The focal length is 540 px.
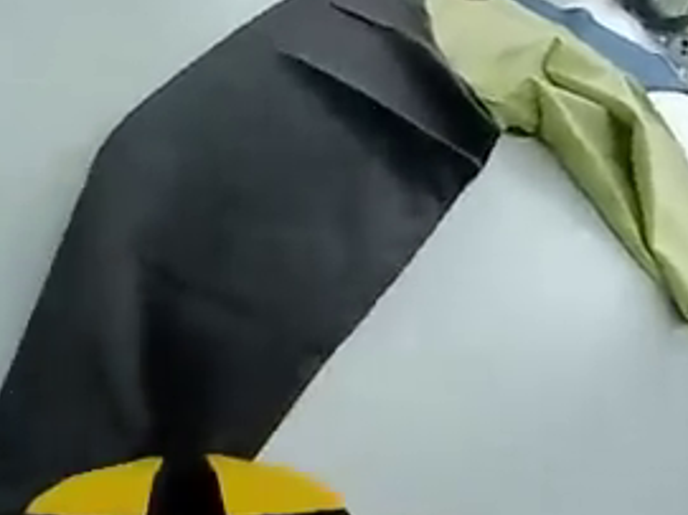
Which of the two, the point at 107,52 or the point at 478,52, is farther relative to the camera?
the point at 478,52

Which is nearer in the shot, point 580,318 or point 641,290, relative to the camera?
point 580,318

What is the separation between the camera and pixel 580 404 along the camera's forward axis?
19.3 centimetres

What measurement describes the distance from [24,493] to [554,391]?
0.587 ft

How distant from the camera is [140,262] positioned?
0.142 meters

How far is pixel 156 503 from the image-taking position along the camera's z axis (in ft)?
0.287

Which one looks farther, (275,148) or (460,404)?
(275,148)

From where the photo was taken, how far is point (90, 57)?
192 millimetres

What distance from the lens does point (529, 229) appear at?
242mm

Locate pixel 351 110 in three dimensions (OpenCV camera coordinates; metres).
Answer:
(0.005, -0.064, 0.230)

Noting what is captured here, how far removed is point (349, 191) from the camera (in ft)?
0.657

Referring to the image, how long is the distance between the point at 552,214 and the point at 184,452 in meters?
0.214

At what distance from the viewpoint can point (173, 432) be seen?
0.119m

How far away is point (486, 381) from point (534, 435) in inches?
1.09

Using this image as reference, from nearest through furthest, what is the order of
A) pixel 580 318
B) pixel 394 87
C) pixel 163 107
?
pixel 163 107, pixel 580 318, pixel 394 87

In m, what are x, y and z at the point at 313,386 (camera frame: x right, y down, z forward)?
(-0.008, 0.037, 0.151)

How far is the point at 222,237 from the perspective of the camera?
0.157 m

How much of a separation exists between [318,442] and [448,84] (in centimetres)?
20.7

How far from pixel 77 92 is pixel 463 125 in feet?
0.602

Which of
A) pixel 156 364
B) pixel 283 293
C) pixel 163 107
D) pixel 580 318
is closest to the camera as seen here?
pixel 156 364

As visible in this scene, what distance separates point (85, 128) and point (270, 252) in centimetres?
8.1

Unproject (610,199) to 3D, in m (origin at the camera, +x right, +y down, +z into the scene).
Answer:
(0.157, -0.030, 0.281)

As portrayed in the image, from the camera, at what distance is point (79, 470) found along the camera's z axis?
0.103 meters
